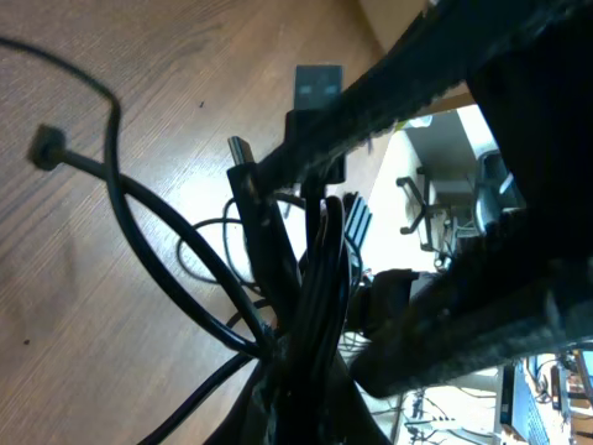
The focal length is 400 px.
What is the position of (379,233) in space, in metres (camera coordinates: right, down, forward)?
(0.527, 0.066, 2.515)

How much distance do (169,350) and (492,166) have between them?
8.245 ft

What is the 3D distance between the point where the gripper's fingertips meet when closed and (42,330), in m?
0.303

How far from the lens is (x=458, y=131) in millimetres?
2680

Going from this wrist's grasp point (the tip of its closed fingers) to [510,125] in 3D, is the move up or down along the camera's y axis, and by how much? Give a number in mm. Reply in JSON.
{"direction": "up", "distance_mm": 60}

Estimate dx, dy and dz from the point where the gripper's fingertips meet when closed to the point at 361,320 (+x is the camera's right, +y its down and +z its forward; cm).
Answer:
(8.1, 9.1, 41.4)

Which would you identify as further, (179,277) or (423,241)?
(423,241)

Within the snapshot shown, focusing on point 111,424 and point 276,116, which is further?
point 276,116

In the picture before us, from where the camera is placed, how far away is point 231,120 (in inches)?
19.21

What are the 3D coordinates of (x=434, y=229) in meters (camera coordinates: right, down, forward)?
(1.069, 0.053, 3.071)

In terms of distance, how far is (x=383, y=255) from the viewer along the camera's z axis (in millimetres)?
2508

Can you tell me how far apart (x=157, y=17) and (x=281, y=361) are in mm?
438

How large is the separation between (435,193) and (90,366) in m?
3.029

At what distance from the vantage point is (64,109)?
1.130 ft

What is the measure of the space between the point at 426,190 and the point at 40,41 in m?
2.960

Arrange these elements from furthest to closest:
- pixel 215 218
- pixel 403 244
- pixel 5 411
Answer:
pixel 403 244 → pixel 215 218 → pixel 5 411

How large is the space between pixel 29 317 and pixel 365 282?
0.400 metres

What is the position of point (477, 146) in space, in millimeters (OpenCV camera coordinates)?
(1231, -516, 2676)

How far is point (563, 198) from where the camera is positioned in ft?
0.327

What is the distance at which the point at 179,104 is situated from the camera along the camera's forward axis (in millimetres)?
433

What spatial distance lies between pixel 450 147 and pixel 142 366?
109.83 inches

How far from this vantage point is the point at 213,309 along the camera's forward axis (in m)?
0.442

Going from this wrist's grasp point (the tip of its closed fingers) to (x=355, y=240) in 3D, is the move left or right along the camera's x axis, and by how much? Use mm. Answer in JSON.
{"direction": "right", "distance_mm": 91}

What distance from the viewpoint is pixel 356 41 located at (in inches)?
29.24

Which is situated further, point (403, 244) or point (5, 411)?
point (403, 244)

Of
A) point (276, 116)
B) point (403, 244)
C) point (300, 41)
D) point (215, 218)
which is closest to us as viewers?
point (215, 218)

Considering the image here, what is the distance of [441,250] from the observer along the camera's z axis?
121.78 inches
